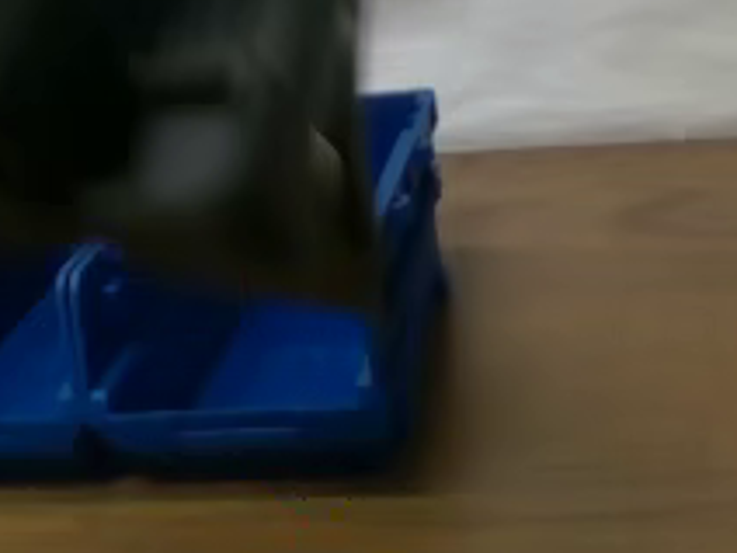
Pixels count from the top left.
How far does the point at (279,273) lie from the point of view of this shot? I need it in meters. About 0.175 meters.
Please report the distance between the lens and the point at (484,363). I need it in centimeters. The point at (484,363) sits about 44.7 centimeters away.
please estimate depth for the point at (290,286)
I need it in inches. 7.2 inches or so.
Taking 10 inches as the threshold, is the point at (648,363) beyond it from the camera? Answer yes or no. yes
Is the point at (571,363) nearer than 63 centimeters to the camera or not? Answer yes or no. yes
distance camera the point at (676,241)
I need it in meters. 0.506 meters from the camera.
